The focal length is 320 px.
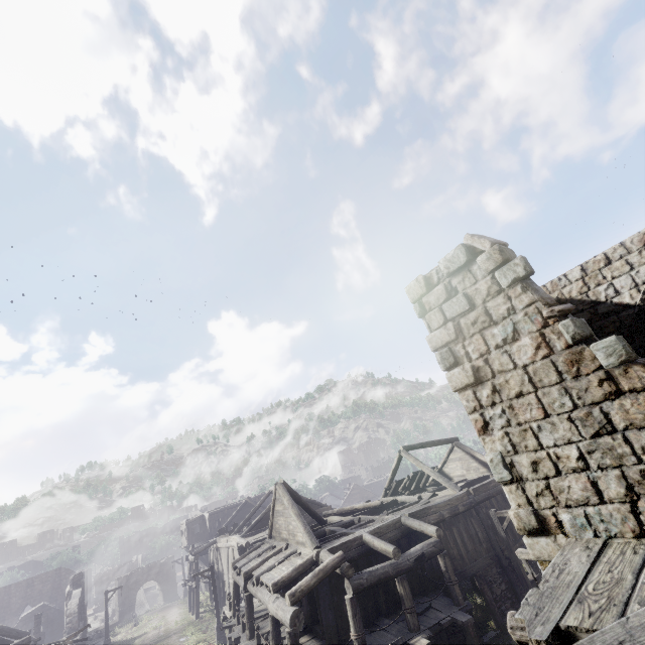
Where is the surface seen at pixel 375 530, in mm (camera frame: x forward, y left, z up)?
(15352, -2519, -9907)

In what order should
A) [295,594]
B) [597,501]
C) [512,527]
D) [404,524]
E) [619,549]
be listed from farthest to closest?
[512,527], [404,524], [295,594], [597,501], [619,549]

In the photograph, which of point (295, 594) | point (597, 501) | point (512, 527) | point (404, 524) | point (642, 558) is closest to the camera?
point (642, 558)

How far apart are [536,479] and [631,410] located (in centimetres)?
172

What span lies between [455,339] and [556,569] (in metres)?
3.56

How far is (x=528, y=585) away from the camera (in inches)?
574

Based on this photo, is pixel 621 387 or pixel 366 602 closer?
pixel 621 387

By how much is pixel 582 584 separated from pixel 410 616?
456 inches

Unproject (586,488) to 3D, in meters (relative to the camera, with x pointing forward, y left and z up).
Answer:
(4.65, -3.80, -2.39)

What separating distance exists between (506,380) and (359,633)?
11.5 meters

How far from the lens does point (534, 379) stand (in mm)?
5184

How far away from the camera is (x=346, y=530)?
17188 mm

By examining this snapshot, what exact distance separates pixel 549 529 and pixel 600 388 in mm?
2350

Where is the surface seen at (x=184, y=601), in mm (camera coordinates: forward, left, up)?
(40594, 17316, -35076)

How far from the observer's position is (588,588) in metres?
3.61

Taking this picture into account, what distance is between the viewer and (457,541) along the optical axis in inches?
648

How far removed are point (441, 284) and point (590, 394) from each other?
294cm

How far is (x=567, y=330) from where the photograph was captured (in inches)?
189

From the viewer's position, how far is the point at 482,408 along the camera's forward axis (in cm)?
583

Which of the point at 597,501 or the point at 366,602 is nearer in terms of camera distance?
the point at 597,501

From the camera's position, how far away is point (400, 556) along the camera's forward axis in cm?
1305

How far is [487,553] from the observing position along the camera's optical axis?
1666 cm

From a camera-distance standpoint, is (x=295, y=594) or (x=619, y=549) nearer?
(x=619, y=549)
